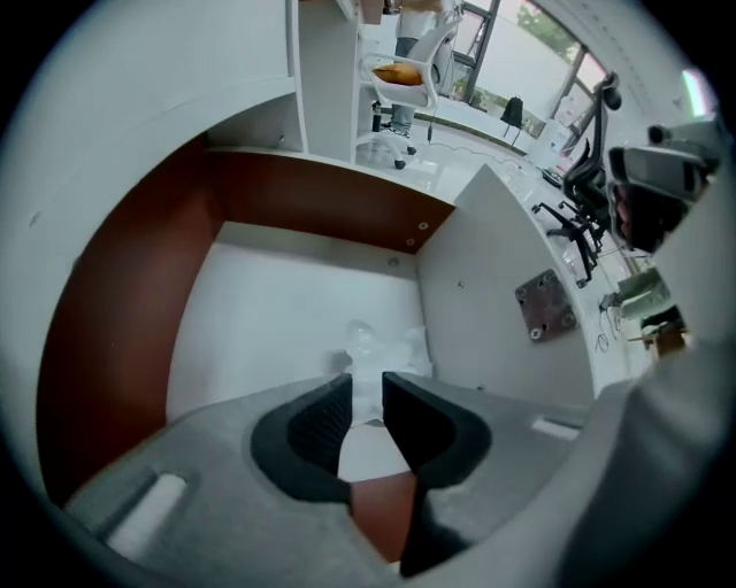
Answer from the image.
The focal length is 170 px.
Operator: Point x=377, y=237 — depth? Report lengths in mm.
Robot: Its depth is about 216 mm.
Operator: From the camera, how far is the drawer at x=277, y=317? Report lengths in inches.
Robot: Maybe 6.3 in.
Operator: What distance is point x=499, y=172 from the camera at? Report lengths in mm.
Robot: 1176 mm.
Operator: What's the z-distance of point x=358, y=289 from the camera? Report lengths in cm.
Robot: It's roughly 19.8 cm from the lens.
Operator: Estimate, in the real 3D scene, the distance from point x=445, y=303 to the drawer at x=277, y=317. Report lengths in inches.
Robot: 6.9 in
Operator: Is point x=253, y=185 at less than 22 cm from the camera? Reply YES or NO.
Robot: YES
